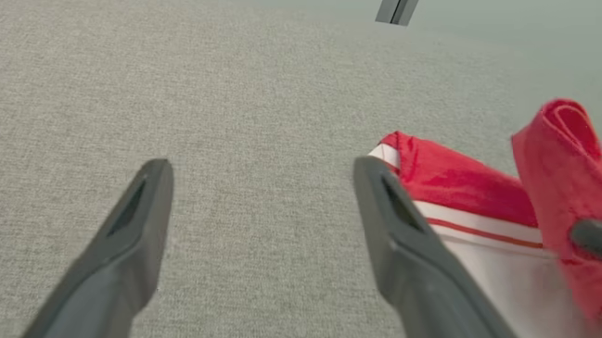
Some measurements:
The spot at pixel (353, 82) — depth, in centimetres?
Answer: 35.7 cm
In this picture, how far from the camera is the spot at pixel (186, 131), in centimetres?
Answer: 27.8 cm
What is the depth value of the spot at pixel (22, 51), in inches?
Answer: 11.9 in
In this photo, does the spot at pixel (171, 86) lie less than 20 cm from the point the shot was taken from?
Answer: no
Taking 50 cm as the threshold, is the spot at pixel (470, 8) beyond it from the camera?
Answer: yes
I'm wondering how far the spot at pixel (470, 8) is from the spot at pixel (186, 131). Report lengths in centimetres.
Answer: 66.3 cm
